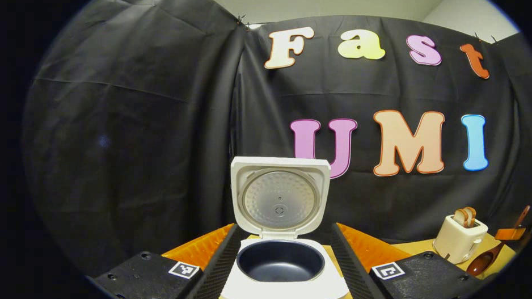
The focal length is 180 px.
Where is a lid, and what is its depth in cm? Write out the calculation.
Location: (279, 185)
Edge pixels: (232, 196), (326, 198)
Apparent size = sqrt((326 - 232)^2 + (198 - 196)^2) = 94 px
Real size: about 22.9 cm
Depth = focal length * real size / apparent size = 180 * 22.9 / 94 = 43.9 cm
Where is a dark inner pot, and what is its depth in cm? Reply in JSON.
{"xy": [274, 260], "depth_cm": 41.2}
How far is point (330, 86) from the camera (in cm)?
77.9
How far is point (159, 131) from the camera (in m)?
0.481
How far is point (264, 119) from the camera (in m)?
0.907
